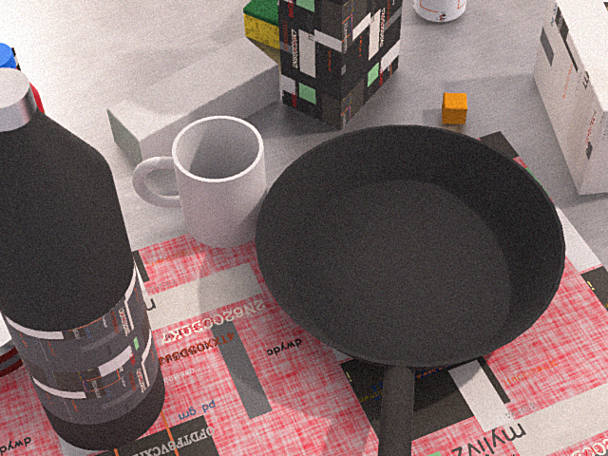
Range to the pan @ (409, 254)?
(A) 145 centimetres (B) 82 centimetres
(B)
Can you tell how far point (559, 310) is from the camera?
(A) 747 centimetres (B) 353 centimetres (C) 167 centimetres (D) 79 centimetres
(D)
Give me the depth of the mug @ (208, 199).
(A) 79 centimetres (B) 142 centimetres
(A)
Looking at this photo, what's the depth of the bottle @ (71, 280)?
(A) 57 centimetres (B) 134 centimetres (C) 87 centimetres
(A)
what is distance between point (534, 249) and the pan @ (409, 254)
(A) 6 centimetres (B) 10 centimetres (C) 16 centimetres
(B)
